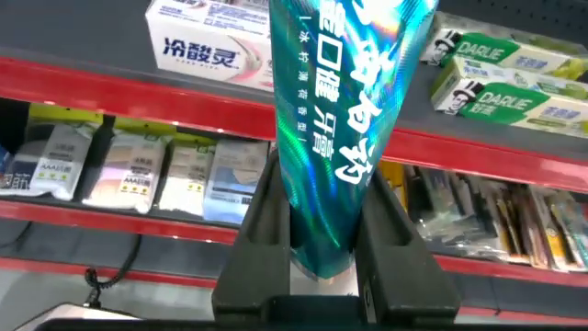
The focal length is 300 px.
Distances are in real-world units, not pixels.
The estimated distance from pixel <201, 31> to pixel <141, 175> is 19.1 in.
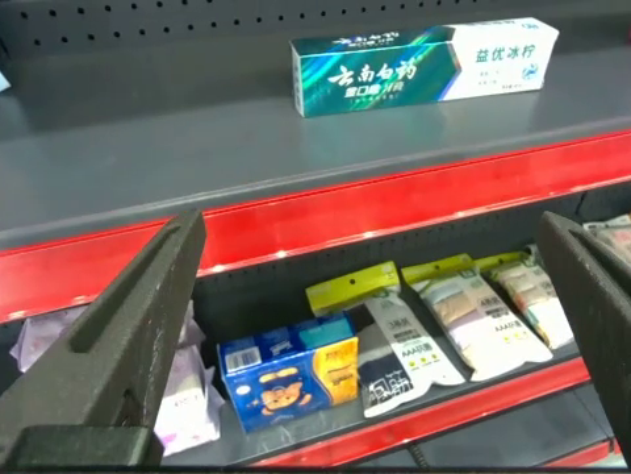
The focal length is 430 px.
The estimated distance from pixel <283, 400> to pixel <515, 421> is 26.7 in.
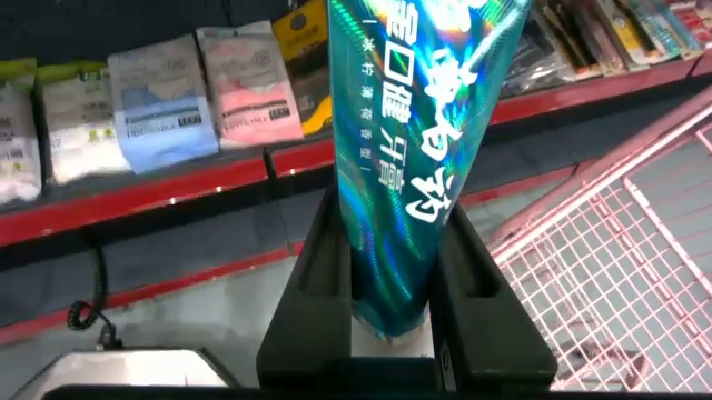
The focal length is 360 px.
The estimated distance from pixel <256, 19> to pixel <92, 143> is 13.2 in.
